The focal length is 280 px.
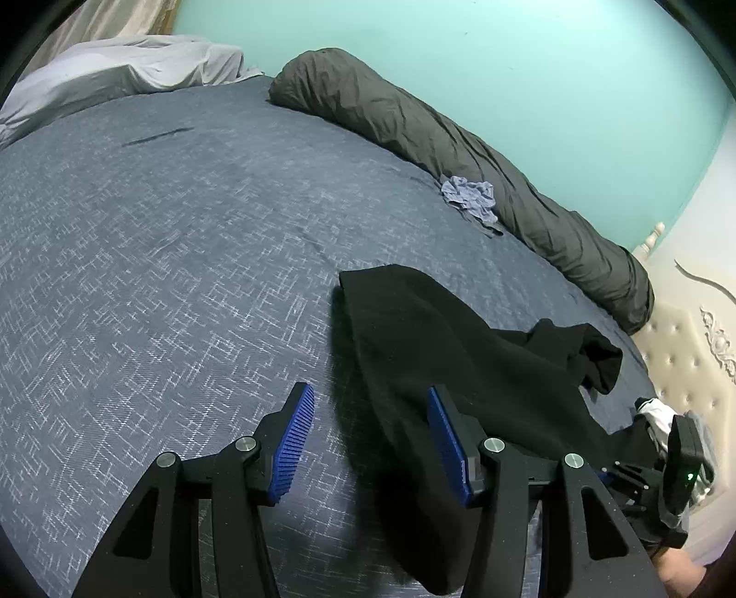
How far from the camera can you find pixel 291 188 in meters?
0.36

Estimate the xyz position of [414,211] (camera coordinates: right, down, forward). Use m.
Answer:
(0.085, -0.189, 0.505)

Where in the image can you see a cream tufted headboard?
(681, 345)

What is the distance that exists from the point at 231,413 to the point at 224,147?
0.42 meters

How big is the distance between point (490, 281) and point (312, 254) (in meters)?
0.34

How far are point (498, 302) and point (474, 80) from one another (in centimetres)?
94.3

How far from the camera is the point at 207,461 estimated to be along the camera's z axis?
2.68 inches

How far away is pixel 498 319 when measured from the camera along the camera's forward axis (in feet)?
1.30

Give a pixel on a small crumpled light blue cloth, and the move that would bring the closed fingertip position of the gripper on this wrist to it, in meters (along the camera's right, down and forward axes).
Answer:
(471,198), offset (0.286, -0.353, 0.578)

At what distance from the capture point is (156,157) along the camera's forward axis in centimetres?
26.4

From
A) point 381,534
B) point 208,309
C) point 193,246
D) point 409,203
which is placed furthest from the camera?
point 409,203

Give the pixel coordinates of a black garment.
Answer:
(441, 341)

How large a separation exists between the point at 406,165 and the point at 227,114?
1.602ft

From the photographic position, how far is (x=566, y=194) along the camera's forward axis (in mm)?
941

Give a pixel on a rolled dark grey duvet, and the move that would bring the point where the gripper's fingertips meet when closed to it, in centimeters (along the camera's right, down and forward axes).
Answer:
[460, 152], offset (28.2, -53.0, 61.2)

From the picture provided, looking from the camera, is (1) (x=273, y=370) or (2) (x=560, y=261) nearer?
(1) (x=273, y=370)

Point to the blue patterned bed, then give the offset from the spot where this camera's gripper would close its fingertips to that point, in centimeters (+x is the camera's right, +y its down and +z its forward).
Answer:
(160, 285), offset (-15.9, -5.6, 4.4)

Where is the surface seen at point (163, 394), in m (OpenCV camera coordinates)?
(-0.125, 0.050, 0.134)

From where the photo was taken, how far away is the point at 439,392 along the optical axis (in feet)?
0.35

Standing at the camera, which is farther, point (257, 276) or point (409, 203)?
point (409, 203)

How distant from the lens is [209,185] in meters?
0.28

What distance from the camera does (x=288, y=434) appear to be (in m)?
0.08
